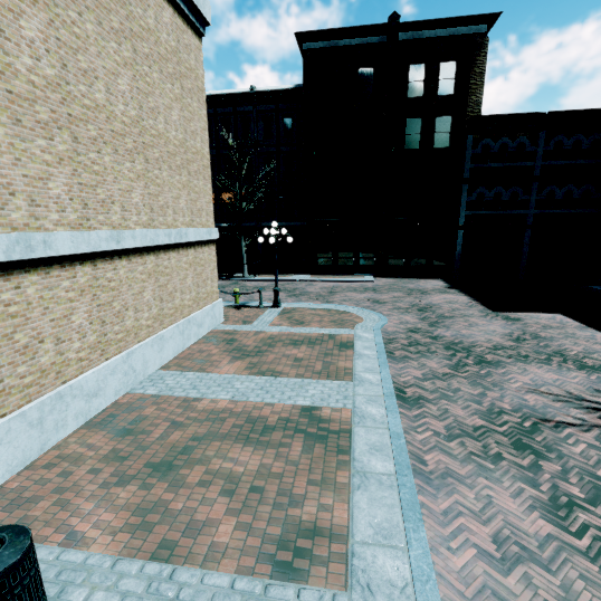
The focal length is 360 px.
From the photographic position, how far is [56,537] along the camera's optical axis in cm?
408

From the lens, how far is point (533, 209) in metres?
22.7

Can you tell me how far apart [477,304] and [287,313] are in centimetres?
900

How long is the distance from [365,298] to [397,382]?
32.8 feet

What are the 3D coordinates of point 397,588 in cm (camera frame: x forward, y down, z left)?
(349, 291, -97)

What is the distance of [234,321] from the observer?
45.2ft

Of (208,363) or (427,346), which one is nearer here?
(208,363)

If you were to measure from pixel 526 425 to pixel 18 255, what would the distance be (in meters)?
9.11

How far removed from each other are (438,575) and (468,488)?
1.61 meters

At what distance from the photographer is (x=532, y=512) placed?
15.2 feet

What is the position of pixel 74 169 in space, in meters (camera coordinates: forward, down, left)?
(6.53, -2.36, 4.11)

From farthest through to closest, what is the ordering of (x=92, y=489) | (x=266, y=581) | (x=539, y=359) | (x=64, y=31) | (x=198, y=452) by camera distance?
(x=539, y=359) > (x=64, y=31) > (x=198, y=452) > (x=92, y=489) > (x=266, y=581)

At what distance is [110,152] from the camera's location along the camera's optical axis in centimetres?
749

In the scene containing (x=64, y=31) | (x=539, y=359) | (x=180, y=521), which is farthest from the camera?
(x=539, y=359)

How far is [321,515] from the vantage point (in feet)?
14.5

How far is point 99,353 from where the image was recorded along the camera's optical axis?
7164mm

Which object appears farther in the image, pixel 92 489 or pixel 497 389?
pixel 497 389

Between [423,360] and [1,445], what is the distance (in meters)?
9.24

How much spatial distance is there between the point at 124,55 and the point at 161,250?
4286 mm

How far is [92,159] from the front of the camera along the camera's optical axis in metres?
6.98

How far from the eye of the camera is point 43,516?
4401 mm

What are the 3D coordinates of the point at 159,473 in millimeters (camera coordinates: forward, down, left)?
(5215, 2608, 2129)

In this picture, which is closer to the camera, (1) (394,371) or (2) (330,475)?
(2) (330,475)
